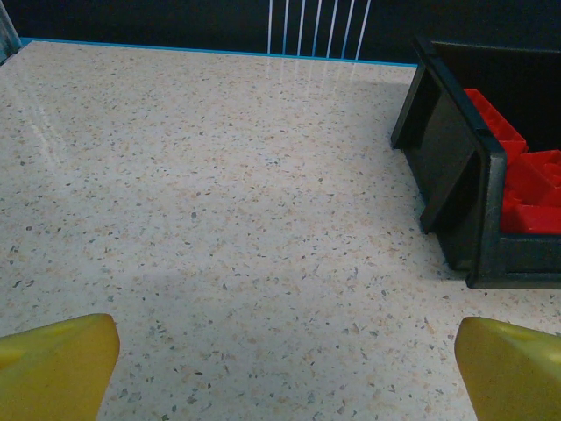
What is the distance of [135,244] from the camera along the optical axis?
0.205 meters

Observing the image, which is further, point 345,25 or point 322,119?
point 345,25

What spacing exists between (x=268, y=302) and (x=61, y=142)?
0.210 metres

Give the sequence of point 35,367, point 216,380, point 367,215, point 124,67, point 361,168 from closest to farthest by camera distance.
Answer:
point 35,367
point 216,380
point 367,215
point 361,168
point 124,67

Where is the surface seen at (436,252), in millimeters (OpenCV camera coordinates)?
(99, 27, 217)

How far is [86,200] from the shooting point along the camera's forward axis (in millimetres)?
226

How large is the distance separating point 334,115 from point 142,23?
25.8 centimetres

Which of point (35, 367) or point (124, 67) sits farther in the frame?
point (124, 67)

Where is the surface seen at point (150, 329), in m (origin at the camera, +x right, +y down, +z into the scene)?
(-0.066, 0.060, 0.171)

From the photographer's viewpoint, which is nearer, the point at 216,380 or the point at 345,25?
the point at 216,380

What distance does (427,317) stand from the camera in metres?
0.185

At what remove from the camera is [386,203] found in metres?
0.243

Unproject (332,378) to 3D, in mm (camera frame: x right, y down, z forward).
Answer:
(25, 80, 161)

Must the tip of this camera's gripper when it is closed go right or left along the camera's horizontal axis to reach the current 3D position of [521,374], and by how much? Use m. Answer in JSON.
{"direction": "right", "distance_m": 0.047}

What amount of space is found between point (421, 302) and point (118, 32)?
0.431 metres

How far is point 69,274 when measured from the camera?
188 millimetres

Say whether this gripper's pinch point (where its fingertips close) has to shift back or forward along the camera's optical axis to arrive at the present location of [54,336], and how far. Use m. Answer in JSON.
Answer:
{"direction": "back", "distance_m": 0.017}

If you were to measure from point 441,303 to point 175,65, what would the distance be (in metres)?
0.336

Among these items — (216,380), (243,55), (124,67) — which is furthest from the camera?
(243,55)

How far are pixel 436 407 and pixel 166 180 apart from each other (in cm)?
20.9

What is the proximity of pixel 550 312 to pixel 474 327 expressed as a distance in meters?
0.155

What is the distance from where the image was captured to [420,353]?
0.565 ft

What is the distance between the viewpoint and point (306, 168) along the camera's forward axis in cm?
26.2

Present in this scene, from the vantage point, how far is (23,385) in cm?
6.3

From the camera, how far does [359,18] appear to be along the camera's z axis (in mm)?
393

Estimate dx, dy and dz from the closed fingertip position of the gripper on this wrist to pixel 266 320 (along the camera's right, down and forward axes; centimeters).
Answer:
(-0.8, 2.4, 8.5)

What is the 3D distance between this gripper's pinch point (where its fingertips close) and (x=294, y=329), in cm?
8.8
